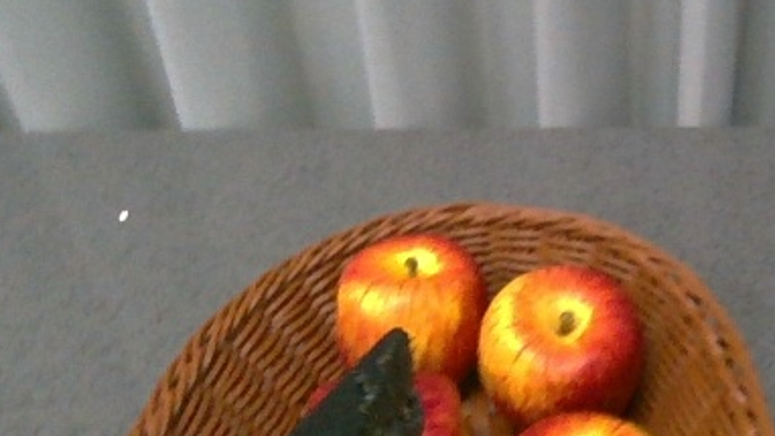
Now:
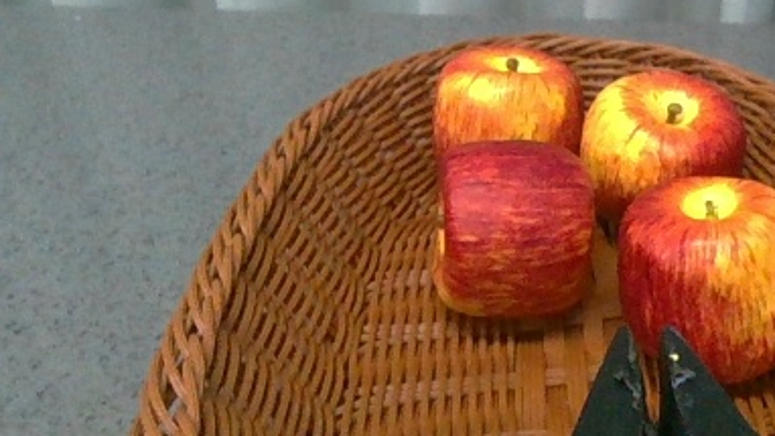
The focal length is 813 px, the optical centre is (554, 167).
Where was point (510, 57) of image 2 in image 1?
[411, 254]
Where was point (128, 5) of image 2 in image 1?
[95, 127]
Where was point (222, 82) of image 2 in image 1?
[171, 226]
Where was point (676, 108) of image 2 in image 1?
[569, 317]
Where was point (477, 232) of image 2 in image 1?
out of view
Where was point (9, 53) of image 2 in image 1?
out of view
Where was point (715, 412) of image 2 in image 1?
on the gripper
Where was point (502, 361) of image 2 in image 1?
out of view
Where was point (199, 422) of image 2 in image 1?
out of view
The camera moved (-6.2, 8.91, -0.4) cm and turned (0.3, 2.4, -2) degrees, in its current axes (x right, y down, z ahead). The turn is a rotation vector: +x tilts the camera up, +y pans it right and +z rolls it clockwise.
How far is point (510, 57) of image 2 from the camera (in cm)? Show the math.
In image 1: (411, 254)
Lens distortion: small
Corrected for the turn = (411, 254) rotated by (-0.3, -2.4, 2) degrees = (372, 253)
Disparity in y = 253 - 57 = 196 px
Pixels from centre = 253 - 167 = 86 px
Depth = (focal length × move down - pixels from centre × move ahead) / disparity = (813 × 8.91 - 86 × (-0.4)) / 196 = (7243.83 - (-34.4)) / 196 = 7278.23 / 196 = 37.1 cm
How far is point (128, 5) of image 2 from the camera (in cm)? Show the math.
In image 1: (95, 127)
Lens distortion: small
Corrected for the turn = (95, 127) rotated by (-0.3, -2.4, 2) degrees = (51, 113)
Disparity in y = 113 - 5 = 108 px
Pixels from centre = 113 - 167 = -54 px
Depth = (focal length × move down - pixels from centre × move ahead) / disparity = (813 × 8.91 - (-54) × (-0.4)) / 108 = (7243.83 - 21.6) / 108 = 7222.23 / 108 = 66.9 cm
